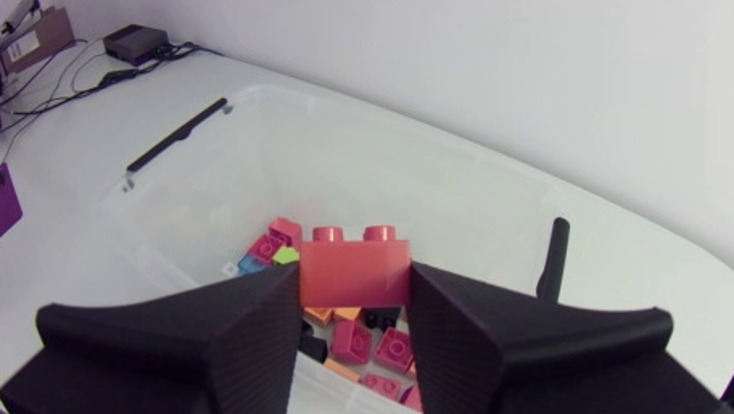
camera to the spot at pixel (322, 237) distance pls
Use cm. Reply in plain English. 10.3 cm, roughly.
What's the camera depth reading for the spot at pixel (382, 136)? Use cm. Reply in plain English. That's 27.7 cm.
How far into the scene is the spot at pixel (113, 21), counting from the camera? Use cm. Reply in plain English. The spot at pixel (113, 21) sits about 100.5 cm away.
